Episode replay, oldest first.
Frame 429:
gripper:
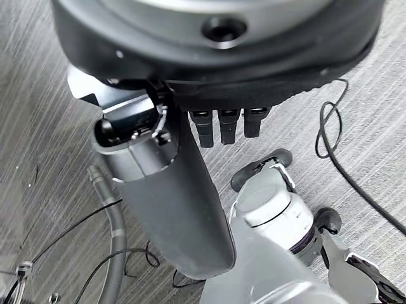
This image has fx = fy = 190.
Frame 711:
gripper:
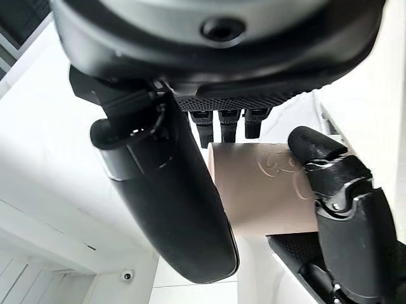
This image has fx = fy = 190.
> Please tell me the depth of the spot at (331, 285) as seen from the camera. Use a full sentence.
From the lens, the spot at (331, 285) is about 140mm away.
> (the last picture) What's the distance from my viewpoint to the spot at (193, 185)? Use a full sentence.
The spot at (193, 185) sits 73mm from the camera.
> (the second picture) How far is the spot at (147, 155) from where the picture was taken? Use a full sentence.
The spot at (147, 155) has a depth from the camera of 62mm.
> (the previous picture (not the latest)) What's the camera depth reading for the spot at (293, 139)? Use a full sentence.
From where the picture was taken, the spot at (293, 139) is about 569mm away.
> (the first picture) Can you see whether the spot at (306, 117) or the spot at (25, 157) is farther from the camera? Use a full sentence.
Of the two, the spot at (306, 117) and the spot at (25, 157), the farther is the spot at (25, 157).
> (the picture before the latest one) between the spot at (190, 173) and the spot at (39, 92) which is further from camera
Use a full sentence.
Between the spot at (190, 173) and the spot at (39, 92), the greater distance from the camera belongs to the spot at (39, 92).
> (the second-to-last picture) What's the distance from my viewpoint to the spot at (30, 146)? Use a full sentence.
The distance from the camera to the spot at (30, 146) is 835mm.
